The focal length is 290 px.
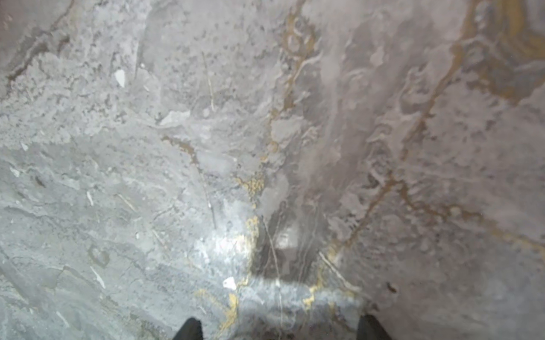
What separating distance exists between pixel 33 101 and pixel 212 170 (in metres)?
0.098

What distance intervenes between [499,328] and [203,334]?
11.5 centimetres

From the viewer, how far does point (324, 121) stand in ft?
0.288

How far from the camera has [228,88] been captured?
0.319ft

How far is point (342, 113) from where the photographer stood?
85 mm

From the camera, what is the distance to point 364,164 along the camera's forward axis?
0.086m

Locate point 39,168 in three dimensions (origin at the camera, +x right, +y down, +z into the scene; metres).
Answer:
(-0.118, -0.001, 0.150)

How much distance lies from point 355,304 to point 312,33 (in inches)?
3.33

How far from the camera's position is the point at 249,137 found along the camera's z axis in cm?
9.9

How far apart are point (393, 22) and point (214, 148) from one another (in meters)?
0.068

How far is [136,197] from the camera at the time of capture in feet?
0.419

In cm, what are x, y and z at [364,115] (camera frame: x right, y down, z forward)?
(2.7, -1.5, 8.3)

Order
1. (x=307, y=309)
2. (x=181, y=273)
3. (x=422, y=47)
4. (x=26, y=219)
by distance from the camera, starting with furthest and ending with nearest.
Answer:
(x=26, y=219), (x=181, y=273), (x=307, y=309), (x=422, y=47)

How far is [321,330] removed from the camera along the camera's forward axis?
10.8 centimetres

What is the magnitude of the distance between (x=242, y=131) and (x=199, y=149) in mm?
20

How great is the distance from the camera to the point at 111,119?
121mm

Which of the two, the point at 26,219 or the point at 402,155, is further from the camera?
the point at 26,219

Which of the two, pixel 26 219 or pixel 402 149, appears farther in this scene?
pixel 26 219

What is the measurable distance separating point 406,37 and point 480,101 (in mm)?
24

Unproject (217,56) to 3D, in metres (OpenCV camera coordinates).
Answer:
(-0.018, -0.035, 0.096)

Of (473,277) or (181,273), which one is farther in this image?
(181,273)

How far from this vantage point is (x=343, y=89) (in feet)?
0.273

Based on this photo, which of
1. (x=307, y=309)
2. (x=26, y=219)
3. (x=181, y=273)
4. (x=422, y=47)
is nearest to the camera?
(x=422, y=47)
